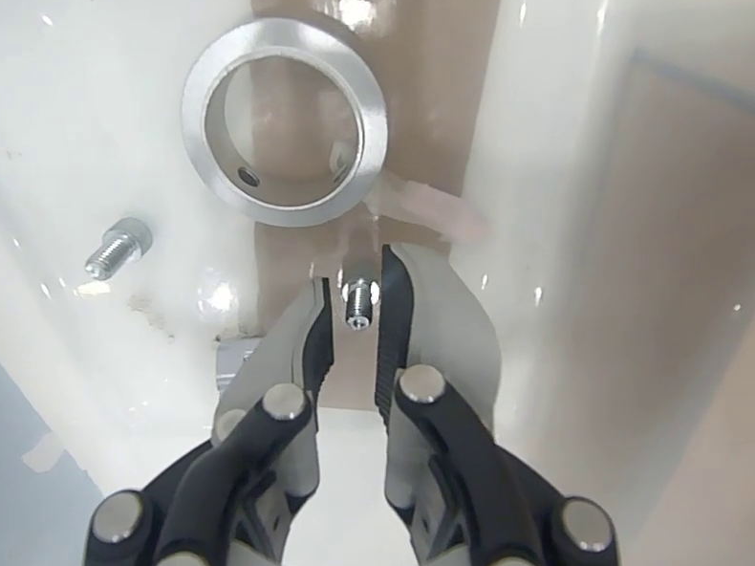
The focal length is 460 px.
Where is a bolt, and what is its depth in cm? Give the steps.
Pixel: (119, 249)
Edges: (90, 278), (144, 223)
Size in the image = sqrt((144 - 90)**2 + (278 - 223)**2) = 77 px
Real size ~ 2.3 cm
Distance from the camera = focal length * real size / size in the image = 460 * 2.3 / 77 = 13.7 cm
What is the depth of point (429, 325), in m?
0.102
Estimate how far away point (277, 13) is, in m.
0.105
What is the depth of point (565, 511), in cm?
7.1
